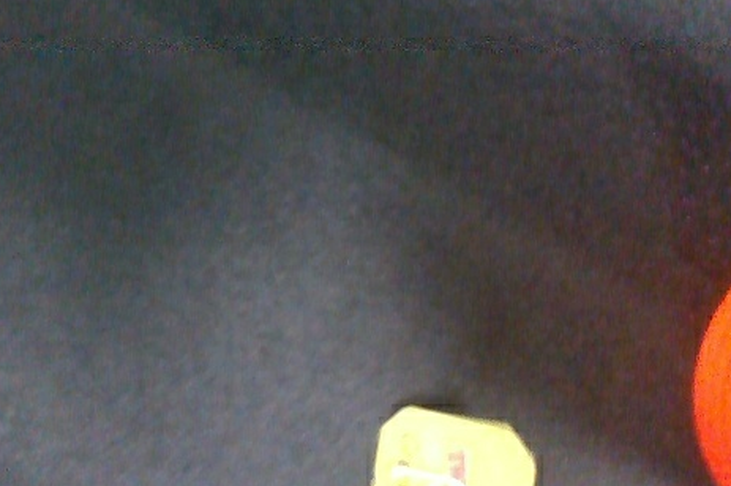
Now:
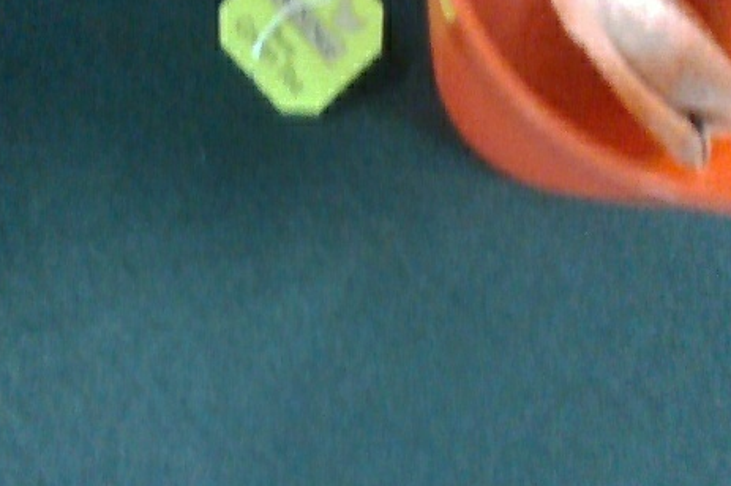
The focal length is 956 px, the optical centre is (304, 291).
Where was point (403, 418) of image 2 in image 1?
out of view
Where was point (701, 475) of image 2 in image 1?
out of view
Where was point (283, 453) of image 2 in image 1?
out of view
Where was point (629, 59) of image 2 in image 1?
out of view
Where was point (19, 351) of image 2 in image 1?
out of view
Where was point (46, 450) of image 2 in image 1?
out of view
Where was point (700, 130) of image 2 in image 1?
out of view
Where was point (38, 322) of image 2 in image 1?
out of view
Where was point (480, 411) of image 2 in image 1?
out of view
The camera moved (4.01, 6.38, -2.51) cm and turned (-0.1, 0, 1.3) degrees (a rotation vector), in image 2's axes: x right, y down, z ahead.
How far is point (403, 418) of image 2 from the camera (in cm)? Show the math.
Same point in image 1: out of view, so can't triangulate
Estimated depth ≈ 19.2 cm
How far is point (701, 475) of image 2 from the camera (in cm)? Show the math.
Same point in image 1: out of view, so can't triangulate
Estimated depth ≈ 19.0 cm
